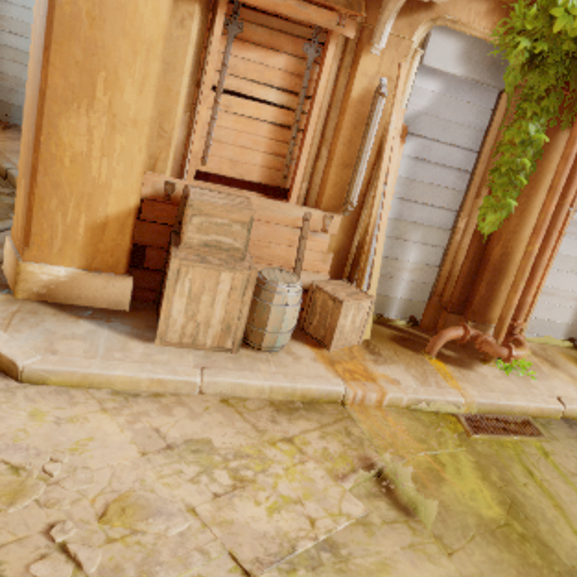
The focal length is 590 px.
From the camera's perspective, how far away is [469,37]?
6.73 m

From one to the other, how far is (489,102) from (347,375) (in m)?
3.90

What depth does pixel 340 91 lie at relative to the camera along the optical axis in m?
6.72

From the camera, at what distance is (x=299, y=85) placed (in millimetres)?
6710

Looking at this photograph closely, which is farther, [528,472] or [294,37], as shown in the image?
[294,37]

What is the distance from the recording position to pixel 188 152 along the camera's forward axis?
6.81 m

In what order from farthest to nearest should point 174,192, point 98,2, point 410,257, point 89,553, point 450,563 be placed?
point 410,257, point 174,192, point 98,2, point 450,563, point 89,553

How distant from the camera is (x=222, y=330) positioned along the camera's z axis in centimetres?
697

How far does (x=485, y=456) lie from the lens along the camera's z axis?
5.99m

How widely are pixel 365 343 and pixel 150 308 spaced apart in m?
2.60

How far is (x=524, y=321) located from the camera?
8.16 metres

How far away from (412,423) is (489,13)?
15.6 ft

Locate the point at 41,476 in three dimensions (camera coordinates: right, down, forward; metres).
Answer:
(-1.72, 1.35, 4.65)

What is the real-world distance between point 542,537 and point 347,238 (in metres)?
4.02

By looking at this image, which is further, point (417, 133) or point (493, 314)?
point (493, 314)

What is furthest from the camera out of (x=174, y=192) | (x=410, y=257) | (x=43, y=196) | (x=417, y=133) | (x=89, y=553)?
(x=410, y=257)

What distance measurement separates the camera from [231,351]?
6532 mm

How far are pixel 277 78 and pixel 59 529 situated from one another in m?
4.81

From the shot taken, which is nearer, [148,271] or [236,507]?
[236,507]

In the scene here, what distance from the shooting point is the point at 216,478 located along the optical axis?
495 cm

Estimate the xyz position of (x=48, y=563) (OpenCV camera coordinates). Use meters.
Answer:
(-1.42, 1.69, 3.97)

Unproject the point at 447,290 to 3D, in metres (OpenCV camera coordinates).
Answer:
(2.26, 0.03, 8.08)

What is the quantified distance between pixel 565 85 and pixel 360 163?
2.72 m
